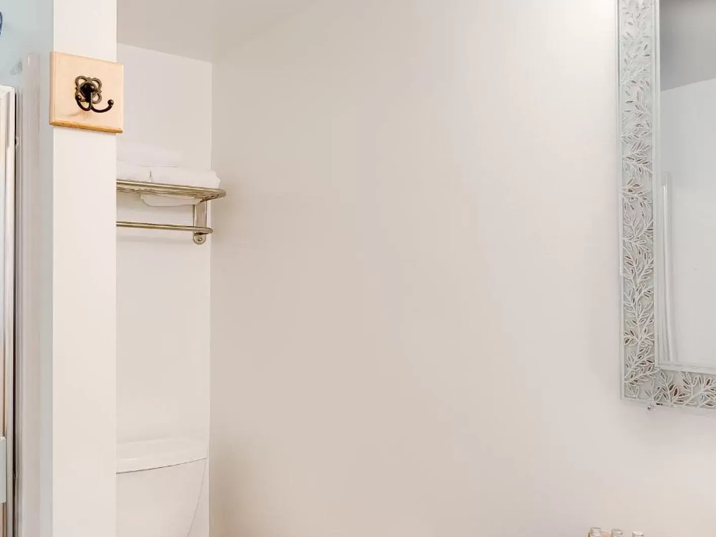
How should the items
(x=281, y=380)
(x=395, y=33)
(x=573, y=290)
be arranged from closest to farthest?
(x=573, y=290) < (x=395, y=33) < (x=281, y=380)

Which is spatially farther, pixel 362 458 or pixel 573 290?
pixel 362 458

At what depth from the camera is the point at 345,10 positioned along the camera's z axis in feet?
7.36

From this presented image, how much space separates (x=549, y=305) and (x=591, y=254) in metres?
0.16

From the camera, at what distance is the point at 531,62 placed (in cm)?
169

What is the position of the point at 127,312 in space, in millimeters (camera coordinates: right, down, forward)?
(-896, 173, 2676)

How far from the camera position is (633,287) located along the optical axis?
1445mm

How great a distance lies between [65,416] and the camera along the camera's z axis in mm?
1329

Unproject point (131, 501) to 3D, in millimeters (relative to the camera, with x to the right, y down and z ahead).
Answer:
(-791, 814, 2380)

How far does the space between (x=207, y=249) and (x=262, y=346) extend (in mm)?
564

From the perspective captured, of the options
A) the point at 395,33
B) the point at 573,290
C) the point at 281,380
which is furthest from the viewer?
the point at 281,380

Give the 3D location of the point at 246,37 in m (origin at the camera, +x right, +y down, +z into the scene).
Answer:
(-0.43, -0.88, 2.69)

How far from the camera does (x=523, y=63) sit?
67.2 inches

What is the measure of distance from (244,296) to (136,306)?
427 millimetres

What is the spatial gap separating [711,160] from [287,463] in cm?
166

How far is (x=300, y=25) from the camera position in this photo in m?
2.44

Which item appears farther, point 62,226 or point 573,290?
point 573,290

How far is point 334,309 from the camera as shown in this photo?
224 centimetres

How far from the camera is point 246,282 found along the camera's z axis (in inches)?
106

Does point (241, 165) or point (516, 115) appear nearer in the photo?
point (516, 115)

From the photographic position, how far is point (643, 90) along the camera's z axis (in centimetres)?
144

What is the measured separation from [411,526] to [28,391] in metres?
1.08

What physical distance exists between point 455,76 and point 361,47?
0.43 metres
